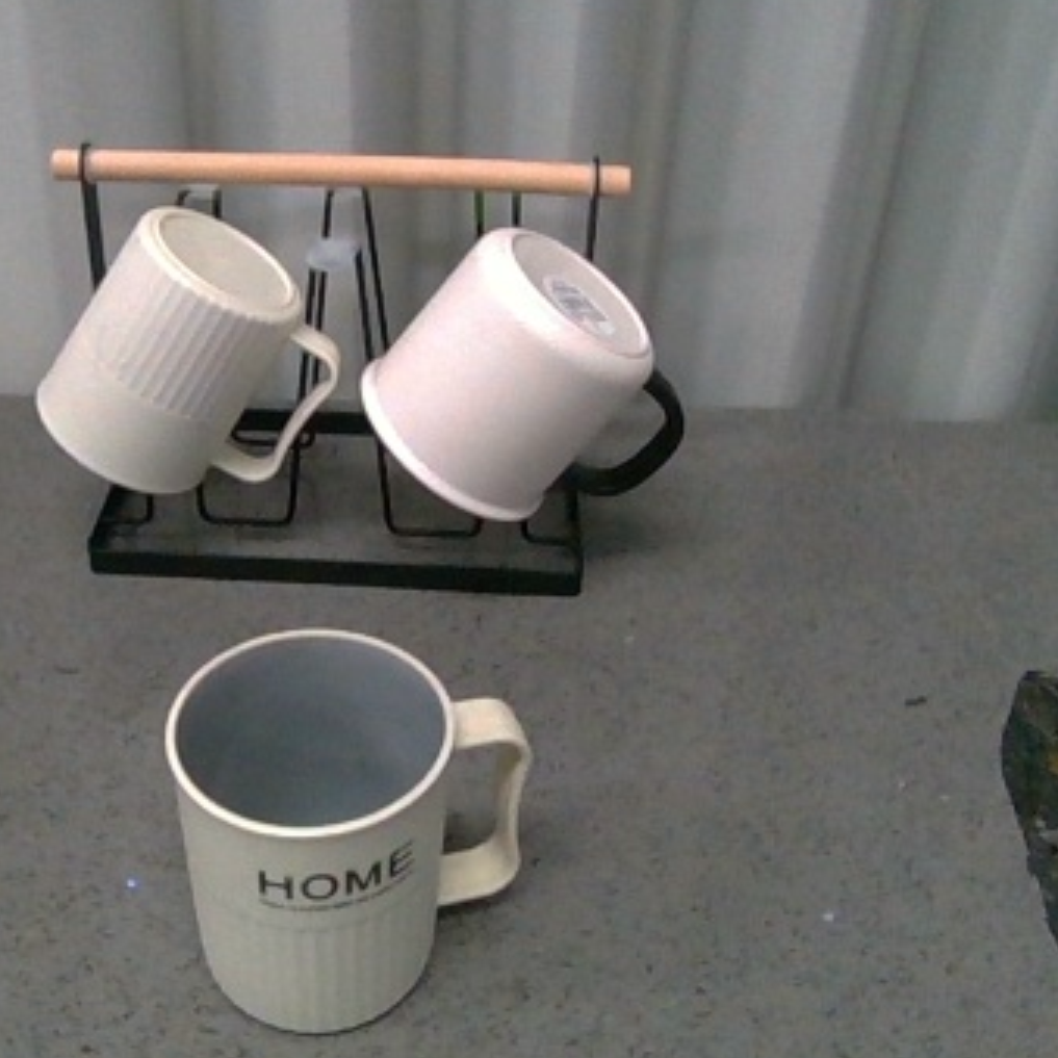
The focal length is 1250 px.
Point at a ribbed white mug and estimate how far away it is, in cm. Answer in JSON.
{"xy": [313, 738], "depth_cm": 41.7}
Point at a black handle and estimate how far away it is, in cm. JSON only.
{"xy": [591, 479], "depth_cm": 54.4}
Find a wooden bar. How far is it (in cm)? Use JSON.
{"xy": [173, 166], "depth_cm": 54.9}
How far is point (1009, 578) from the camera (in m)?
0.572
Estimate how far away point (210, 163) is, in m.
0.547
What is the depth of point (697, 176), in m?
0.680
